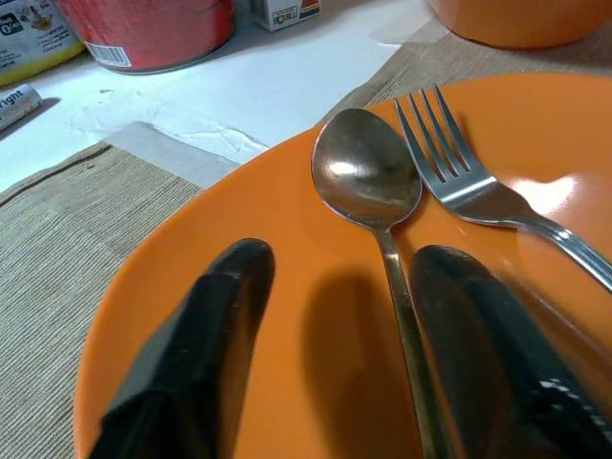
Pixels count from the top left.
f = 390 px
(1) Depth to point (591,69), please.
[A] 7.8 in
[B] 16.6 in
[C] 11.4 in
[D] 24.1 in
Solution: A
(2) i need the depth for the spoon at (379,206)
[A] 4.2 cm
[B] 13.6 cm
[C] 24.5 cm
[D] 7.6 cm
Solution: B
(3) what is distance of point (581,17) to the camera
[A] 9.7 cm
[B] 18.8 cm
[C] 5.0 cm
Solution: B
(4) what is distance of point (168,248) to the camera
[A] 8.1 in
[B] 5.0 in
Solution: B
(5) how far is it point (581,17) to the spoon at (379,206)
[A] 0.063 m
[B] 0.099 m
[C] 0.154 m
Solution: C
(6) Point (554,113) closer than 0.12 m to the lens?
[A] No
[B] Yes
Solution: A
